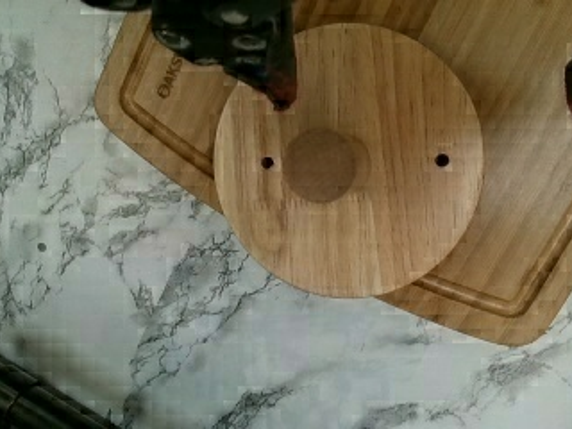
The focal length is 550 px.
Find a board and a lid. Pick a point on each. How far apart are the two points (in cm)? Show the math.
Board: at (562, 197), depth ≈ 29.4 cm
Lid: at (349, 161), depth ≈ 22.0 cm
Gap in the image plane ≈ 11.7 cm
Depth gap = 29.4 - 22.0 = 7.4 cm
Straight-line distance = √(gap in the image plane² + depth gap²) = √(11.7² + 7.4²) = 13.8 cm
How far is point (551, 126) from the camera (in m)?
0.291
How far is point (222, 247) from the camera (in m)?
0.348
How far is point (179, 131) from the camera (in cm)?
32.7
